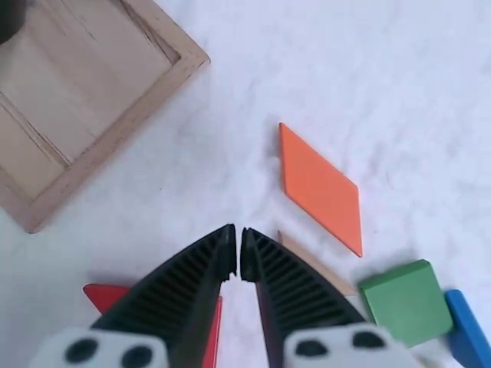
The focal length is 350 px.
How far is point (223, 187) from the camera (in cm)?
17.3
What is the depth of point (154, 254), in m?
0.173
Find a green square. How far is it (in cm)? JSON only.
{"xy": [406, 301], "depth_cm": 16.5}
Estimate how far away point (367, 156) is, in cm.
17.4
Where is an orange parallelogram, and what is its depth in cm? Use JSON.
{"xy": [321, 188], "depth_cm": 16.6}
